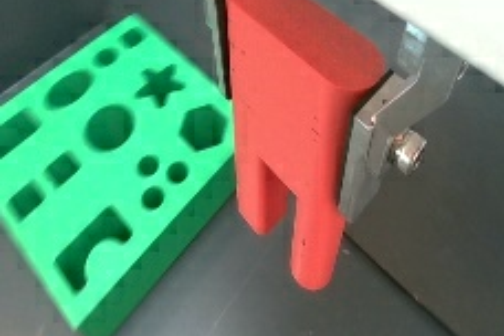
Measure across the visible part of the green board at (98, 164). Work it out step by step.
Physical size: about 23.4 cm
Opposite edges: (20, 94), (186, 243)
Size in the image = sqrt((186 - 20)^2 + (243 - 94)^2) = 223 px
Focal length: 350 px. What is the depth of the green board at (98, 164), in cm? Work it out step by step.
Depth = focal length * physical size / size in the image = 350 * 23.4 / 223 = 36.7 cm
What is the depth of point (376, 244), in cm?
35.9
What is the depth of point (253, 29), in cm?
12.6
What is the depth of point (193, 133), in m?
0.41
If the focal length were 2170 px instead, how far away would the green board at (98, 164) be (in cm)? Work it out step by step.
Depth = focal length * physical size / size in the image = 2170 * 23.4 / 223 = 227.7 cm
